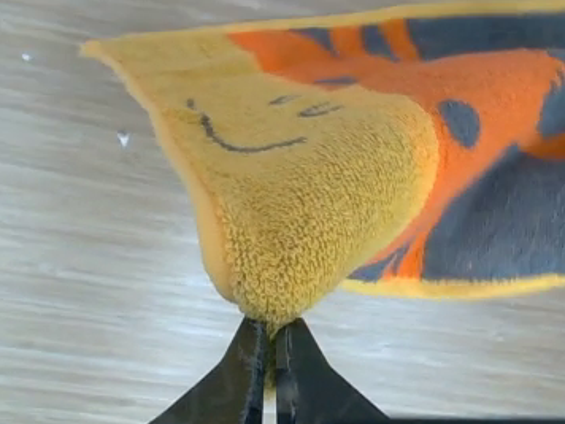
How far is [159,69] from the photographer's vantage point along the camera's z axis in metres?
0.322

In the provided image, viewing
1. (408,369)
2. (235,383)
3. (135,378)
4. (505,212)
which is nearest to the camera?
(235,383)

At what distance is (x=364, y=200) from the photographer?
16.5cm

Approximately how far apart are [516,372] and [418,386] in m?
0.068

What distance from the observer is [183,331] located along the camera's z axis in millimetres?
362

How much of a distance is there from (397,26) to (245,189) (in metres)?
0.231

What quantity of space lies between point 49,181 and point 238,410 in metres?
0.281

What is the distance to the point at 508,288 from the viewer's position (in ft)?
1.278

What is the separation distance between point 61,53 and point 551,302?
328 mm

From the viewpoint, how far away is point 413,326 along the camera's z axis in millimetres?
384

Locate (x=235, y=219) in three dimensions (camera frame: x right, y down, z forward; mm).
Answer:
(-11, 2, 145)

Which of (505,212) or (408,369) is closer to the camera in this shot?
(505,212)

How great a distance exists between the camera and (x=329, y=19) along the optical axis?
348mm

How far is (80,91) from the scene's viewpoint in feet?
1.094

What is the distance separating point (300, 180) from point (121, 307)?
0.226 m

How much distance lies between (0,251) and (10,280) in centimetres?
1.7

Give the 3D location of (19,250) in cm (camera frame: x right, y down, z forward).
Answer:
(-14.3, 2.1, 34.1)

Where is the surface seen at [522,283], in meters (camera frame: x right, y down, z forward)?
(0.126, 0.038, 0.323)

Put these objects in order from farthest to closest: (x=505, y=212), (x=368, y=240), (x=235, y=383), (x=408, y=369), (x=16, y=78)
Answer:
(x=408, y=369)
(x=16, y=78)
(x=505, y=212)
(x=368, y=240)
(x=235, y=383)

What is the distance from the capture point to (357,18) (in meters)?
0.350

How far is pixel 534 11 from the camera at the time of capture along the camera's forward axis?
365mm

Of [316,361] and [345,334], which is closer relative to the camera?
[316,361]

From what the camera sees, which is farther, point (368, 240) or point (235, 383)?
point (368, 240)
